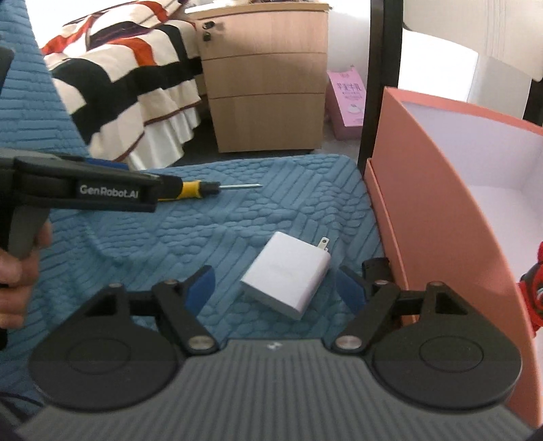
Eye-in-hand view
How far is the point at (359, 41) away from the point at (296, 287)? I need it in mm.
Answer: approximately 1256 mm
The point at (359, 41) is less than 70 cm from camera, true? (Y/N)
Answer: N
